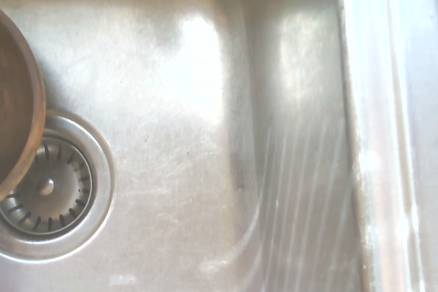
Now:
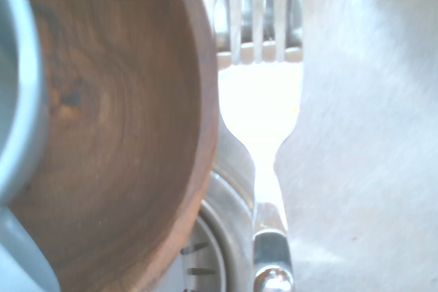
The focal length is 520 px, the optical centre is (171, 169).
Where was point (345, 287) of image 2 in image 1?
[144, 164]
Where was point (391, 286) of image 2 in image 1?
[168, 160]
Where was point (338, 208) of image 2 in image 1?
[135, 126]
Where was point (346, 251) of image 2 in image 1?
[142, 146]
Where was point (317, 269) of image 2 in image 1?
[129, 158]
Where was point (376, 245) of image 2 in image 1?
[157, 141]
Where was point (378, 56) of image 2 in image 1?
[143, 49]
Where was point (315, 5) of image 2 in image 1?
[107, 30]
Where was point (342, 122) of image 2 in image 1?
[130, 84]
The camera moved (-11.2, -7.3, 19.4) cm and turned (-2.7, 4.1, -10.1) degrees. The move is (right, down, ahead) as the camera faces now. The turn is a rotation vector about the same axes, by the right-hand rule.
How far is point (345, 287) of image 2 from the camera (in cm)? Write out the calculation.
Match in image 1: (144, 164)
Lens distortion: small
With the camera's turn undone = (144, 164) rotated by (2.7, -4.1, 10.1) degrees = (110, 131)
Parallax in x = 110 - 345 = -235 px
Pixels from centre = 110 - 171 = -61 px
Depth = (focal length * move right - pixels from centre * move ahead) / parallax = (520 * (-11.2) - (-61) * 19.4) / (-235) = (-5824 - (-1183.4)) / (-235) = -4640.6 / (-235) = 19.7 cm
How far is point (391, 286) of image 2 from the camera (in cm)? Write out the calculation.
Match in image 1: (168, 160)
Lens distortion: small
With the camera's turn undone = (168, 160) rotated by (2.7, -4.1, 10.1) degrees = (135, 132)
Parallax in x = 135 - 391 = -256 px
Pixels from centre = 135 - 171 = -36 px
Depth = (focal length * move right - pixels from centre * move ahead) / parallax = (520 * (-11.2) - (-36) * 19.4) / (-256) = (-5824 - (-698.4)) / (-256) = -5125.6 / (-256) = 20.0 cm
